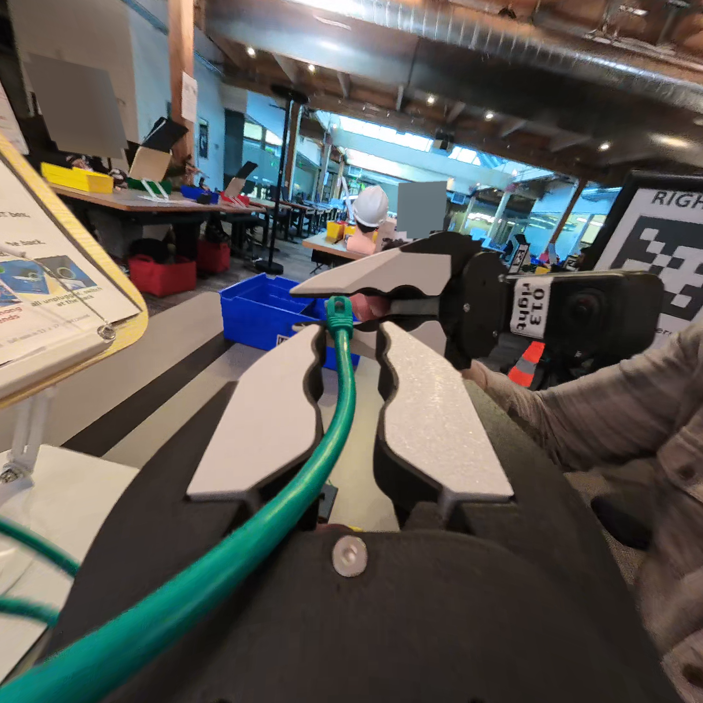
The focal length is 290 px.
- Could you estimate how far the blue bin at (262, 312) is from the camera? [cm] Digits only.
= 55.8
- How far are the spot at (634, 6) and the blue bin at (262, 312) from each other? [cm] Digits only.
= 467.6
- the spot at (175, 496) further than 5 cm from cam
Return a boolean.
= true
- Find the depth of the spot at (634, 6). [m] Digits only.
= 2.709
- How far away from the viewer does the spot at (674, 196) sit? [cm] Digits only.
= 51.6
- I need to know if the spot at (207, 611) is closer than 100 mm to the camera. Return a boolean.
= true
